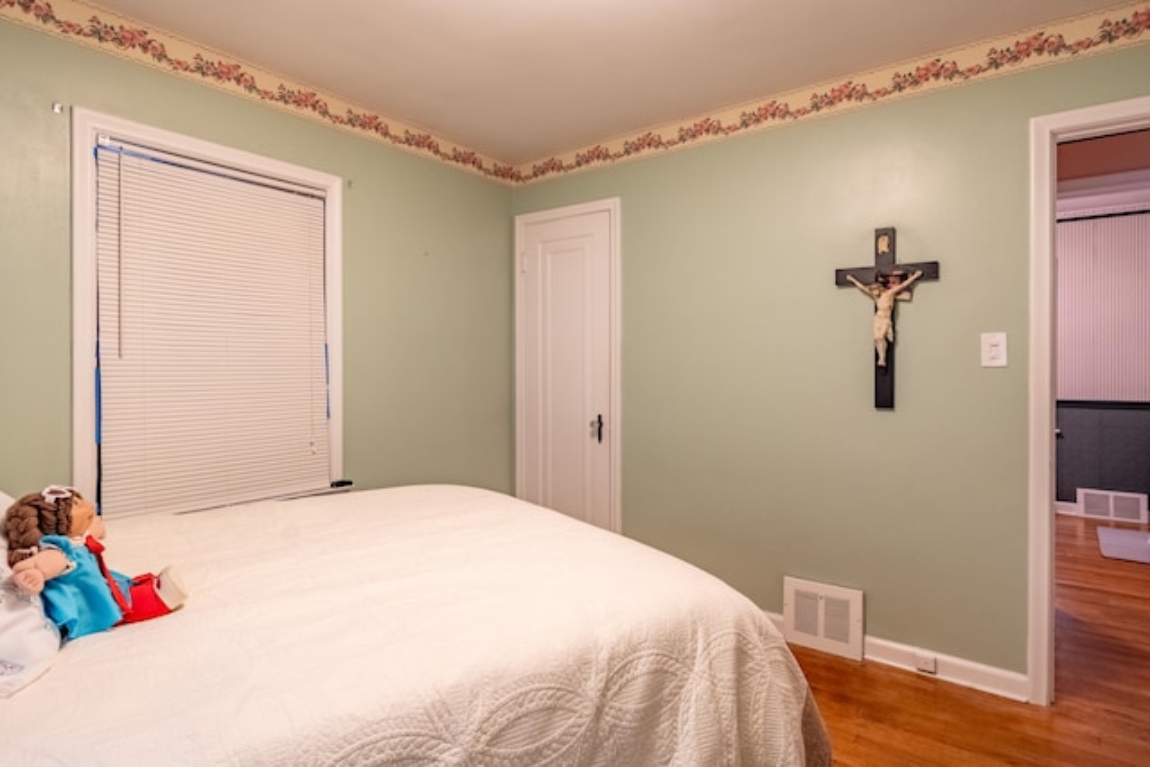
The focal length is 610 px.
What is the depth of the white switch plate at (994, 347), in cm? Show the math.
Opposite edges: (994, 331), (994, 367)
True span ≈ 13.2 cm
Span in pixels = 367 - 331 = 36 px
Distance from the camera = focal length * true span / span in pixels = 610 * 13.2 / 36 = 223.7 cm
